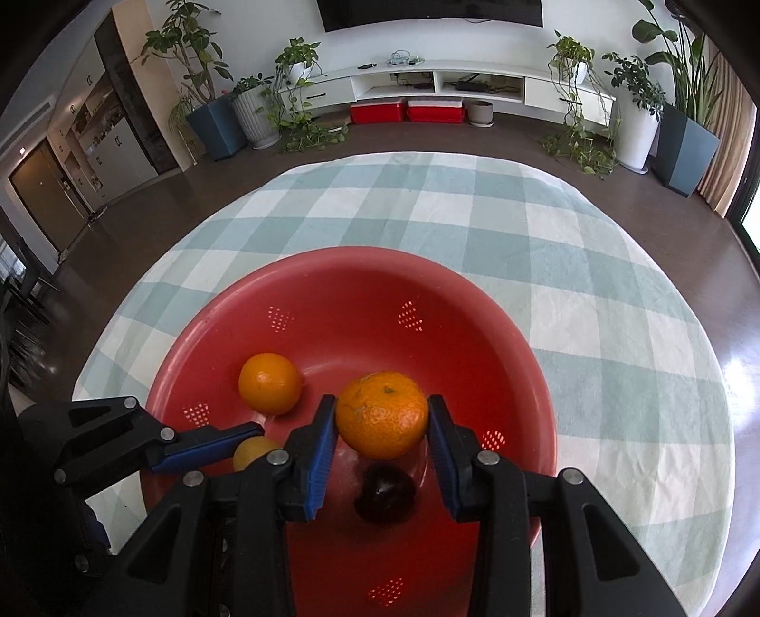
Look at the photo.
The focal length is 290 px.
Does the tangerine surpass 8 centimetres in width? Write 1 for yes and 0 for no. 0
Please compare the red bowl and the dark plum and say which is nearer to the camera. The dark plum
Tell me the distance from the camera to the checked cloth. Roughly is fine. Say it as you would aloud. Seventeen centimetres
